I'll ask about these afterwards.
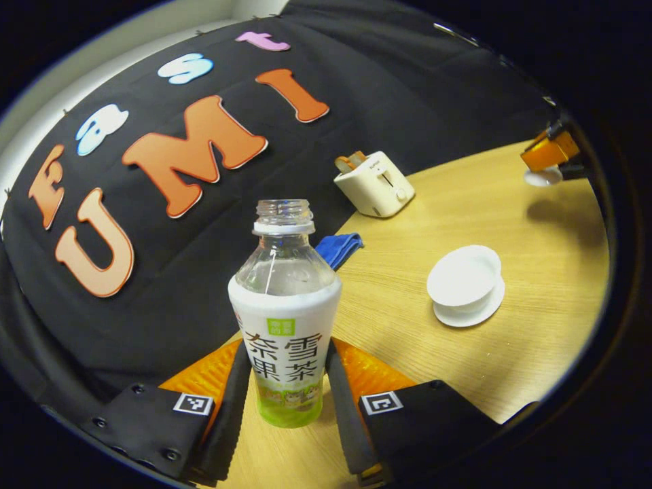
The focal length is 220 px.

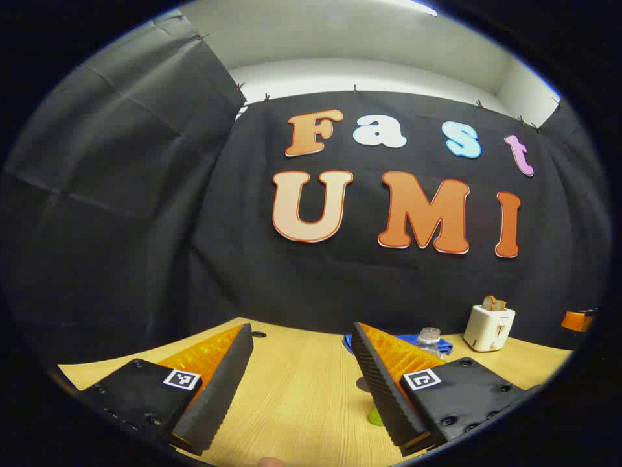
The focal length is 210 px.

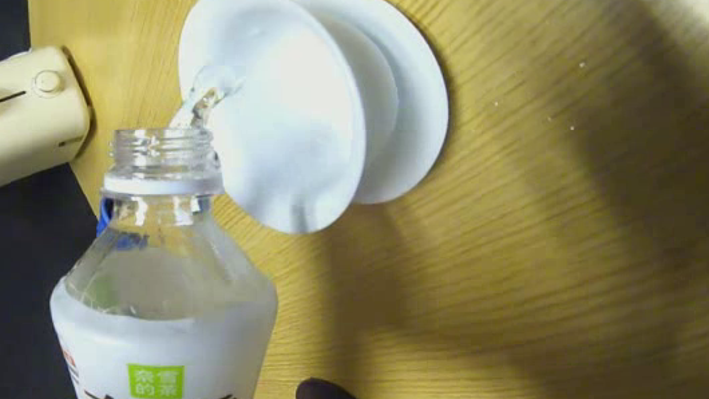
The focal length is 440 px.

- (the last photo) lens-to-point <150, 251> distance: 8.7 centimeters.
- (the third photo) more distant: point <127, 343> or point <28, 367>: Point <28, 367>.
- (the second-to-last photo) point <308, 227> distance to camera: 77.9 centimeters.
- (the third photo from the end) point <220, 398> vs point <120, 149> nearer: Point <220, 398>.
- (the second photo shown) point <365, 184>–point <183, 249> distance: 80.9 centimeters.
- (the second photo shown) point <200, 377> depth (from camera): 6.1 centimeters.
